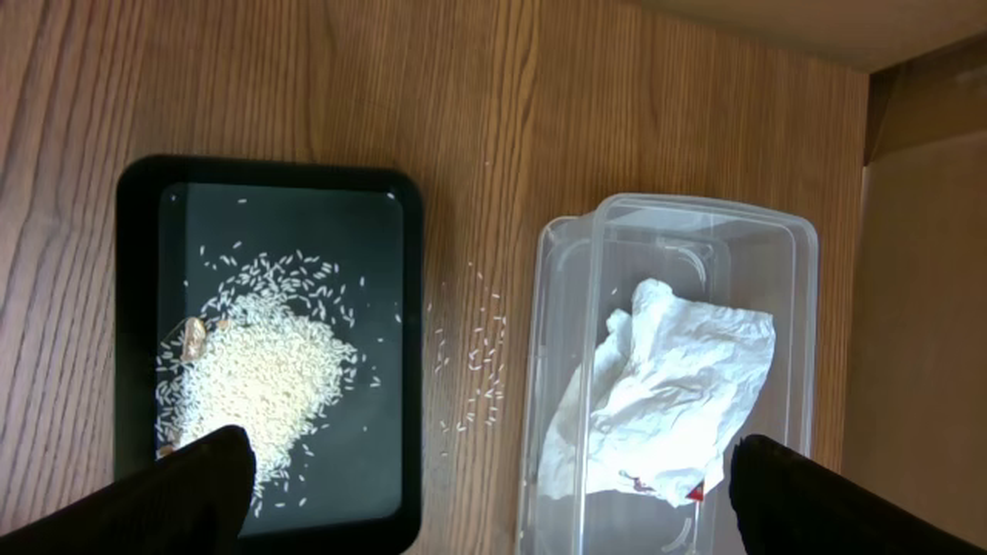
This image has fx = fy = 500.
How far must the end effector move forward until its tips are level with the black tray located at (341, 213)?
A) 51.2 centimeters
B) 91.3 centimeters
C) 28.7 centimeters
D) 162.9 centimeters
C) 28.7 centimeters
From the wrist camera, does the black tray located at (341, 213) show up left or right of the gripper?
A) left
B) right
A) left
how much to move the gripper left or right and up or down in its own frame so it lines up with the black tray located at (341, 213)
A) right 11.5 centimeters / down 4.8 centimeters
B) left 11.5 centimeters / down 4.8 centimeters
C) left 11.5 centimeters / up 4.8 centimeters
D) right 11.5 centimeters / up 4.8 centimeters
B) left 11.5 centimeters / down 4.8 centimeters
